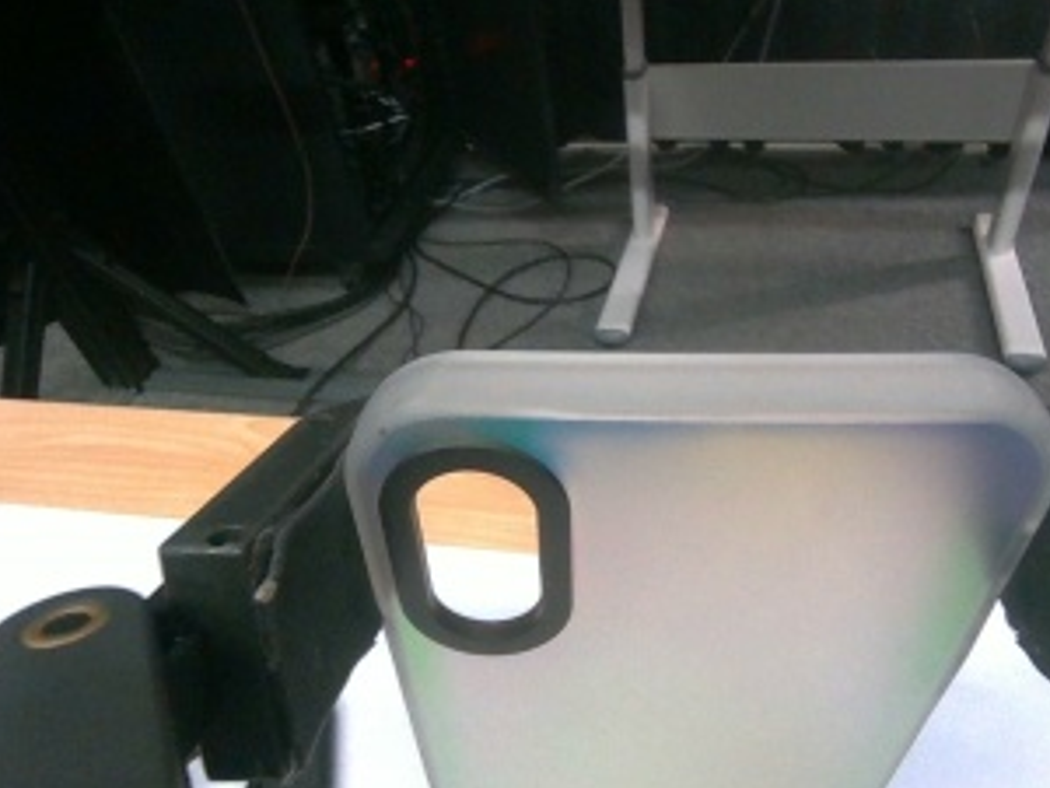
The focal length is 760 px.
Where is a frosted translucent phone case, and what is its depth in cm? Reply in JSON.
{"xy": [792, 499], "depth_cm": 6.8}
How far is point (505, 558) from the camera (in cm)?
35.5
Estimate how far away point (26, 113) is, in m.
1.216
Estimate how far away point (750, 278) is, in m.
1.605
